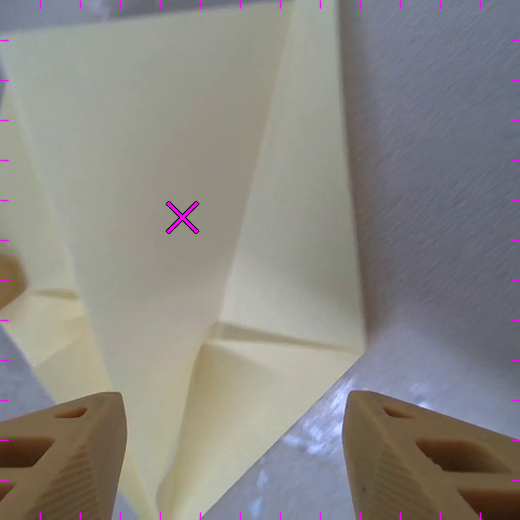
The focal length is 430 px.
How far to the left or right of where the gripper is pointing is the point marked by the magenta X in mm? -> Left: 18 mm
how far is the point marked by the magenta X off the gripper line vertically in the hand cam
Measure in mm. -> Up: 20 mm
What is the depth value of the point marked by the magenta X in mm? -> Approx. 143 mm
